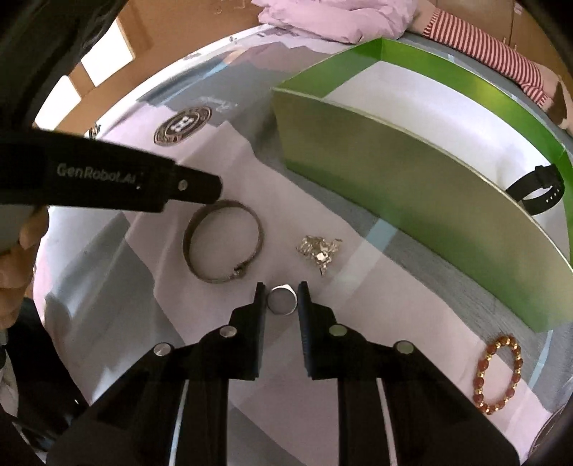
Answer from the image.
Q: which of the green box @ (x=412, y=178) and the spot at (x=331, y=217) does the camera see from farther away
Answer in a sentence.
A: The spot at (x=331, y=217) is further.
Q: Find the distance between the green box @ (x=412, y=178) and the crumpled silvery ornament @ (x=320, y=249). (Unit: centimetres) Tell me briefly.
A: About 6.8 cm, straight-line.
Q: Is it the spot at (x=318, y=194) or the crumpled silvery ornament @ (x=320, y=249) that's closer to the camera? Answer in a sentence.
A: It looks like the crumpled silvery ornament @ (x=320, y=249) is nearer.
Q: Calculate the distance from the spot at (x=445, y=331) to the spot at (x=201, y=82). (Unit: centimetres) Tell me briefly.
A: Just about 45.1 cm.
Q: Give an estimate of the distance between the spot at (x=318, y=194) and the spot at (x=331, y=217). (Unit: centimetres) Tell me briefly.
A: Just about 2.1 cm.
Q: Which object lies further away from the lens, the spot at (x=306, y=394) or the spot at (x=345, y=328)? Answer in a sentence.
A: The spot at (x=306, y=394) lies farther out.
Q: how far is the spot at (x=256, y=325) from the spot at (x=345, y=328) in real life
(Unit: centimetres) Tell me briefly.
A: Roughly 3.5 cm in a straight line.
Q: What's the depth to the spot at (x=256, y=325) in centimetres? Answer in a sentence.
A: It's roughly 8.2 cm from the lens.
